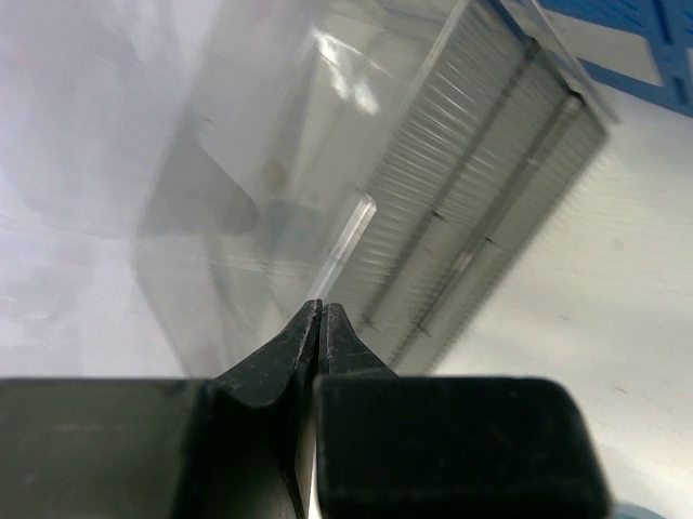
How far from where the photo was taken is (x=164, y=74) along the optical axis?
39.9 cm

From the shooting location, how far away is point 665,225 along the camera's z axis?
22.6 cm

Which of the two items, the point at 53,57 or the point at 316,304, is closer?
the point at 316,304

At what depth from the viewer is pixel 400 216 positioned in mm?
205

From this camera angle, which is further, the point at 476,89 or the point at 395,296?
the point at 395,296

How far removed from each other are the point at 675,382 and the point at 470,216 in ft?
0.440

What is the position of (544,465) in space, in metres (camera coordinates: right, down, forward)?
(0.015, 0.014, 0.030)

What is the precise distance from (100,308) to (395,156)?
346mm

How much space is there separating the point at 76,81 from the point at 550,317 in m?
0.409

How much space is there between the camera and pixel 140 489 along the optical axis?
29mm

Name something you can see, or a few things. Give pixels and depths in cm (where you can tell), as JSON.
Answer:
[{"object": "rack", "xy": [650, 43], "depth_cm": 18.0}, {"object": "bin", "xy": [271, 162]}, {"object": "desk", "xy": [617, 281], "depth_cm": 23.9}]

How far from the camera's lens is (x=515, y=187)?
9.29 inches

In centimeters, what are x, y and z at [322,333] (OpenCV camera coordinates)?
(-0.4, 1.8, 11.1)

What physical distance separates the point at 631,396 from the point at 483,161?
0.496 feet

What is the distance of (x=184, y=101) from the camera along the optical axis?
41.6cm

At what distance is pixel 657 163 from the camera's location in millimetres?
231

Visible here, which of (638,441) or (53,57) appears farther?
(53,57)

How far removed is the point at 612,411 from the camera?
23.4cm
